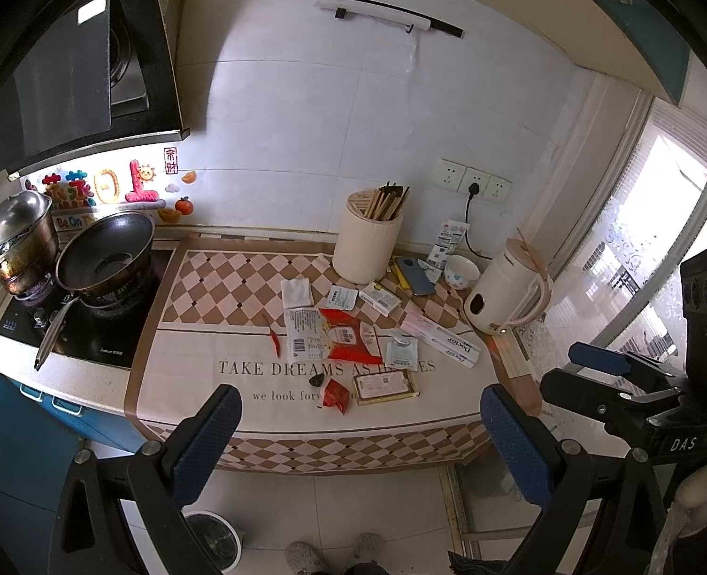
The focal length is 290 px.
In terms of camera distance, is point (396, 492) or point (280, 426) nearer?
point (280, 426)

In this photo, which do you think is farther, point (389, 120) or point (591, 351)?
point (389, 120)

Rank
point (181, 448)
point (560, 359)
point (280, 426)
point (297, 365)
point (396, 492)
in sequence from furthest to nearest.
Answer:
1. point (396, 492)
2. point (560, 359)
3. point (297, 365)
4. point (280, 426)
5. point (181, 448)

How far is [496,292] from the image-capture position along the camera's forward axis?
2.238ft

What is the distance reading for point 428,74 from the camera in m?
0.538

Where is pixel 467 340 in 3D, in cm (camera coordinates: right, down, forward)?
(30.7, 13.9, 71.2)

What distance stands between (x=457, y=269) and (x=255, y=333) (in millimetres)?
634

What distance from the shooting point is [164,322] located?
559mm

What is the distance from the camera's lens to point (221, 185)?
0.697 meters

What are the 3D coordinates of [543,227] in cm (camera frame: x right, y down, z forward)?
(58.8, -19.4, 72.8)

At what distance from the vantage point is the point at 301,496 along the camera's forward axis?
3.096 ft

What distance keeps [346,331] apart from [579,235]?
74.2 cm

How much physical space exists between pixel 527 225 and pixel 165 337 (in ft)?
3.496

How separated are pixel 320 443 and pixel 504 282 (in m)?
0.577

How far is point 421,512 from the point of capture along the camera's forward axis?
0.960 meters

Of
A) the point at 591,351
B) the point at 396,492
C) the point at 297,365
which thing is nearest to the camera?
the point at 591,351

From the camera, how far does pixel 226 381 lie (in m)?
0.505

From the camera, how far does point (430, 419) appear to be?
53.8 cm

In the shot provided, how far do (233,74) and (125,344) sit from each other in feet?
2.216

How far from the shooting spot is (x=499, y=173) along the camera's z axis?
0.748 m

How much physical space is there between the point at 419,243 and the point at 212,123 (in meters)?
0.727

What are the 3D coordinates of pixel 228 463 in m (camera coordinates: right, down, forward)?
(-0.319, 0.437, 0.568)

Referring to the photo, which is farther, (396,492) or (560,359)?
(396,492)
